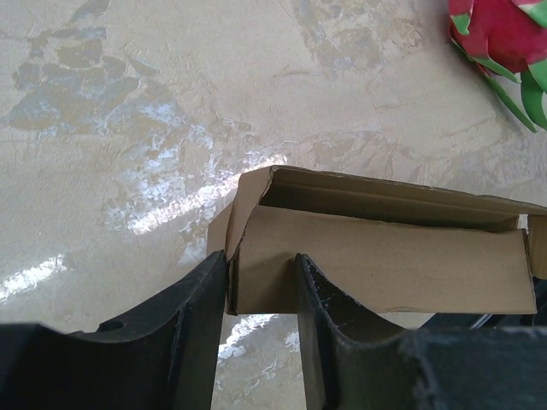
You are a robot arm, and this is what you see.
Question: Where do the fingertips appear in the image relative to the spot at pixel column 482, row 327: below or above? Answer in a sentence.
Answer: In the image, the fingertips are above the spot at pixel column 482, row 327.

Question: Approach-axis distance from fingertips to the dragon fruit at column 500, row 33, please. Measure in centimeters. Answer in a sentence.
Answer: The fingertips would draw level with the dragon fruit at column 500, row 33 after a forward move of 22.2cm.

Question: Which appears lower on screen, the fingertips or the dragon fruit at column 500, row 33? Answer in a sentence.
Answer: The fingertips are lower in the image.

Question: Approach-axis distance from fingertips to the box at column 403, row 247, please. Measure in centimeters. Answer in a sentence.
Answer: The fingertips would draw level with the box at column 403, row 247 after a forward move of 1.9cm.

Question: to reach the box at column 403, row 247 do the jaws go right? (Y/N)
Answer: Y

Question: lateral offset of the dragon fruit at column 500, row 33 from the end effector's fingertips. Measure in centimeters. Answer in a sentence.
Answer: The left-right offset of the dragon fruit at column 500, row 33 with respect to the end effector is 20.2cm to the right.

